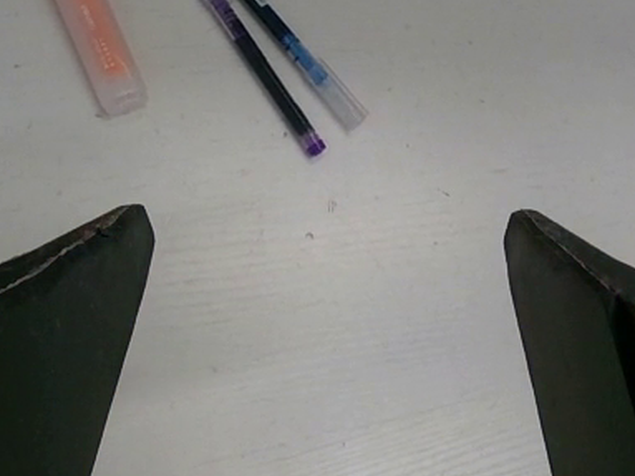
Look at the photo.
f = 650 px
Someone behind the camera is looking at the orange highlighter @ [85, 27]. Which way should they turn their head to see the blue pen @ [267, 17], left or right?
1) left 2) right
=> 2) right
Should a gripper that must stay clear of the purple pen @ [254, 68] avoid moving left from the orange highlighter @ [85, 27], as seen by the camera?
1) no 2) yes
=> 1) no
